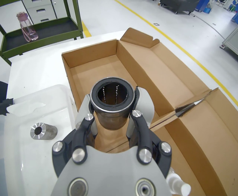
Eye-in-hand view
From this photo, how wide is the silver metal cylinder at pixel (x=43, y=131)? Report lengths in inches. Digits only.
1.5
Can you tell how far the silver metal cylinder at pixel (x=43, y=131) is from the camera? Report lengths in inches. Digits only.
7.6
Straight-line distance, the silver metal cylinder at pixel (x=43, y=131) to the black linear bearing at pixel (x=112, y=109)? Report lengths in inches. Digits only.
7.8
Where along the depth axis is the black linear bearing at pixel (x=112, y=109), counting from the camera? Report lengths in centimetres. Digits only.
9.6
